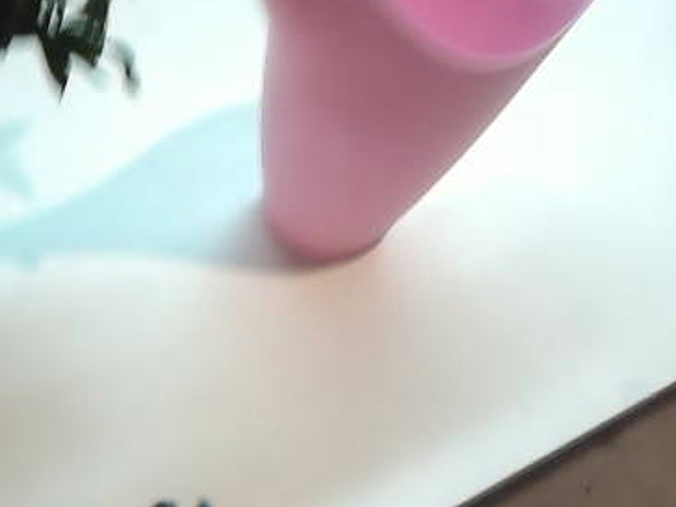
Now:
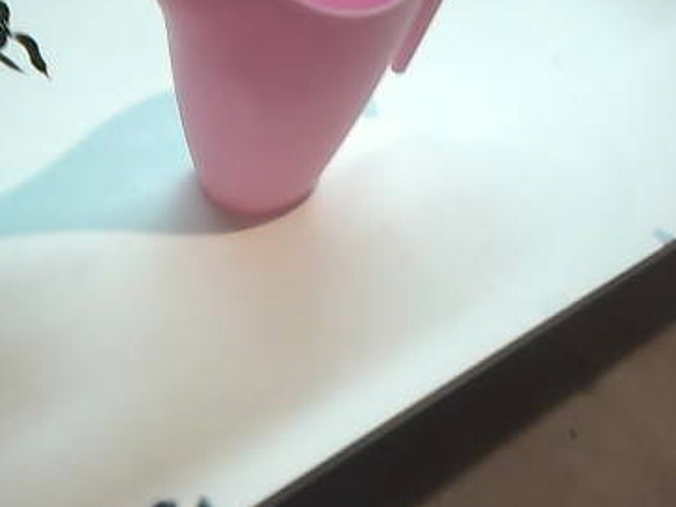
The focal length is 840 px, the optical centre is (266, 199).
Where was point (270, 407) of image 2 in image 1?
[331, 482]
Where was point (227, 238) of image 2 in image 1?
[289, 281]
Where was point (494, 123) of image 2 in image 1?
[585, 180]
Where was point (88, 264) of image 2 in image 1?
[144, 295]
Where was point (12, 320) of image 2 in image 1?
[59, 351]
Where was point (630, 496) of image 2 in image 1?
out of view
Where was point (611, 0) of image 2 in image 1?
out of view
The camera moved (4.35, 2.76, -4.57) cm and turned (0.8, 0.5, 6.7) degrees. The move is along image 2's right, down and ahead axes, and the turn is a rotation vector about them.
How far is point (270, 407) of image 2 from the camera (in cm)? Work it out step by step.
In image 1: (331, 482)
Lens distortion: small
With the camera's turn undone = (331, 482) rotated by (-0.8, -0.5, -6.7) degrees = (357, 486)
Disparity in x = 357 - 270 = 87 px
Pixels from centre = 357 - 266 = 91 px
Depth = (focal length * move right - pixels from centre * move ahead) / disparity = (840 * 4.35 - 91 * (-4.57)) / 87 = (3654 - (-415.87)) / 87 = 4069.87 / 87 = 46.8 cm
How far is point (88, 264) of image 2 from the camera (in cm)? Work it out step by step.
In image 1: (144, 295)
Lens distortion: small
With the camera's turn undone = (144, 295) rotated by (-0.8, -0.5, -6.7) degrees = (149, 321)
Disparity in x = 149 - 88 = 61 px
Pixels from centre = 149 - 266 = -117 px
Depth = (focal length * move right - pixels from centre * move ahead) / disparity = (840 * 4.35 - (-117) * (-4.57)) / 61 = (3654 - 534.69) / 61 = 3119.31 / 61 = 51.1 cm
